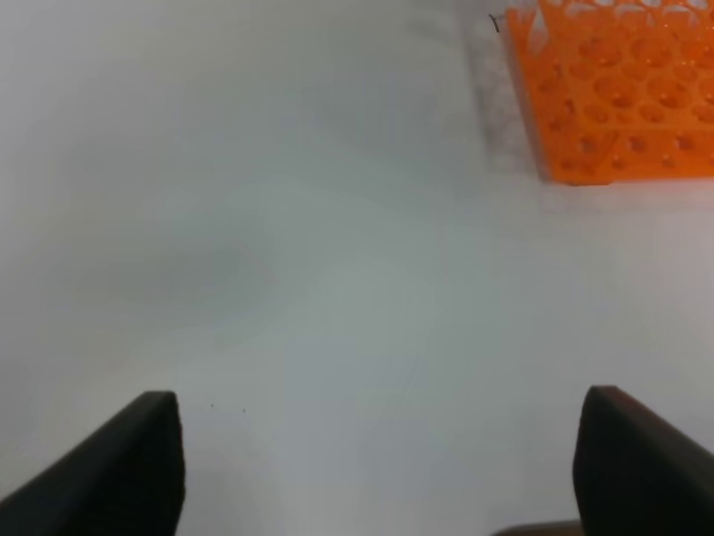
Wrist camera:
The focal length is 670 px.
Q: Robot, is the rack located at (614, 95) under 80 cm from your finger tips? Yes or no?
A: yes
